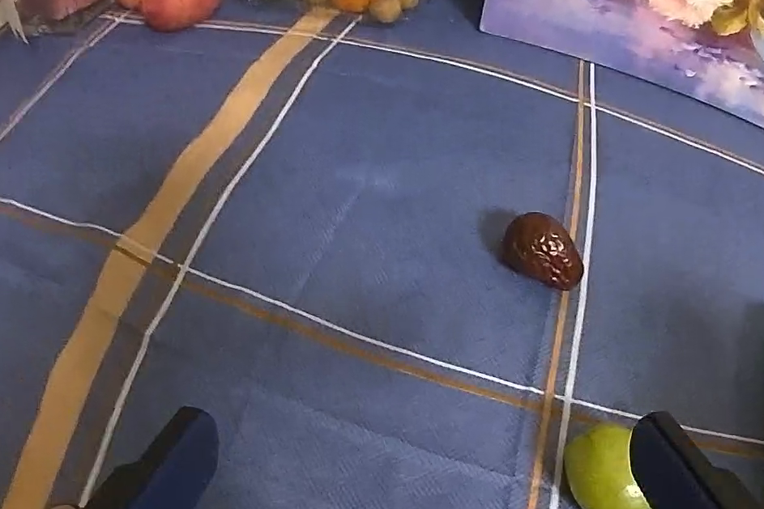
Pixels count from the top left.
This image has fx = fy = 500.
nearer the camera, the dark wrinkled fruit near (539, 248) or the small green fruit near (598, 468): The small green fruit.
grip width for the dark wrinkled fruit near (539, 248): 3.1 cm.
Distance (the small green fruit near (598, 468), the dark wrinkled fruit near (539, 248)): 10.6 cm.
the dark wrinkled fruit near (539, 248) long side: 4.4 cm.
